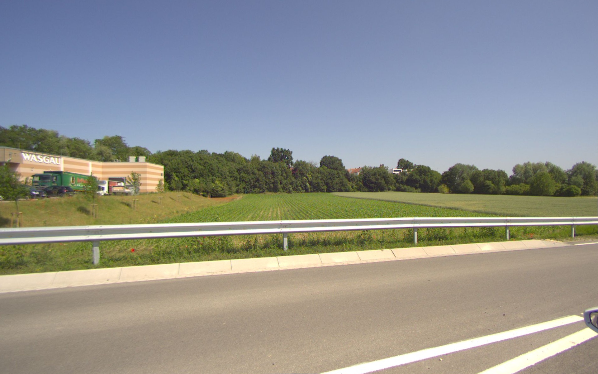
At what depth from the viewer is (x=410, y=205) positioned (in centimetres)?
5646

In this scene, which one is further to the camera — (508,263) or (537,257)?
(537,257)

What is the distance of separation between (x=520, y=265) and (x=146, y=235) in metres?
7.96

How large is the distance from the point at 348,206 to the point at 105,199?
37.9 m

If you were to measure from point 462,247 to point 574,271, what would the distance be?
9.15ft

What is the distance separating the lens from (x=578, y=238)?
10.8 meters

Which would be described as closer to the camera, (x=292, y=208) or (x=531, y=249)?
(x=531, y=249)

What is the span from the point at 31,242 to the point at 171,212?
44520 millimetres

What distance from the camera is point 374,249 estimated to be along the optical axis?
764cm

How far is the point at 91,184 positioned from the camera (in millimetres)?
32992

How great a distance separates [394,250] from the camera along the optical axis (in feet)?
25.5

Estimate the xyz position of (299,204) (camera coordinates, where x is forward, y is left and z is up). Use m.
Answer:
(66.19, 0.44, -3.15)

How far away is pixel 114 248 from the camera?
2209 centimetres

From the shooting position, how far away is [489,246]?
9042mm

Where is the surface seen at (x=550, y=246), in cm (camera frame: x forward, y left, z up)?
(889, -722, -160)

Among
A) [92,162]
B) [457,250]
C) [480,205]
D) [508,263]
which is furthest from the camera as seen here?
[92,162]

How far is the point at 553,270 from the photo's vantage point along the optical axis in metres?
6.00

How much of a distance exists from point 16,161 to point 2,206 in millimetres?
24859

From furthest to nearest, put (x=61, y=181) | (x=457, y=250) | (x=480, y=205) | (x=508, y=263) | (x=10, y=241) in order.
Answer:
(x=480, y=205) → (x=61, y=181) → (x=457, y=250) → (x=508, y=263) → (x=10, y=241)

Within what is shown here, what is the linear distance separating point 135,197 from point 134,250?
1308 inches

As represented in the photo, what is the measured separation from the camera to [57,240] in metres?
5.89

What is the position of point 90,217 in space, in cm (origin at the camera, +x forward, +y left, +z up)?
(3256, 2241, -284)
